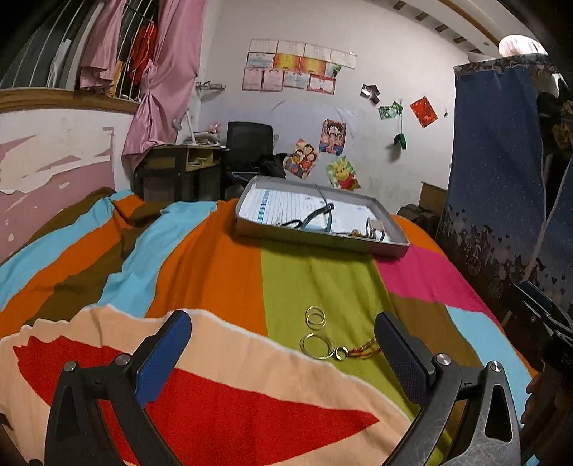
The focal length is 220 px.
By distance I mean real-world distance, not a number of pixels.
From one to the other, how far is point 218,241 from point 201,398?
10.12 inches

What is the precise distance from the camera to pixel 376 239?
0.394 meters

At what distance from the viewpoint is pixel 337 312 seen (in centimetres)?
32.7

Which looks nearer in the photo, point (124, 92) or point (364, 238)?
point (364, 238)

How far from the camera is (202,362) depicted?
20.2 centimetres

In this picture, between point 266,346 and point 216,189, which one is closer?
point 266,346

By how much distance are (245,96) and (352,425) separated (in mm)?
2436

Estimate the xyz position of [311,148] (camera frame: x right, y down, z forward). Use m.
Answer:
(0.291, -1.028, 2.072)

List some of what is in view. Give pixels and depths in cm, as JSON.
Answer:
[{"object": "bedspread", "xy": [215, 272], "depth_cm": 31.3}]

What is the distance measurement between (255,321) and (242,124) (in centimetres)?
202.5

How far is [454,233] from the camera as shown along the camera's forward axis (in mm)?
1000

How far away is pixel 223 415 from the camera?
0.160 meters

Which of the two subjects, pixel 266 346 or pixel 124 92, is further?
pixel 124 92

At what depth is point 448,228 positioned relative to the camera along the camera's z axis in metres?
1.064

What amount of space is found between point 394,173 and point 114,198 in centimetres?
252.8

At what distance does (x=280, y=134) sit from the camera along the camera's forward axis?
6.582 ft

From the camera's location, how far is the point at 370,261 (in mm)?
391

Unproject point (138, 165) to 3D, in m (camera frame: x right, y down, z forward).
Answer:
(-0.830, -0.483, 1.006)
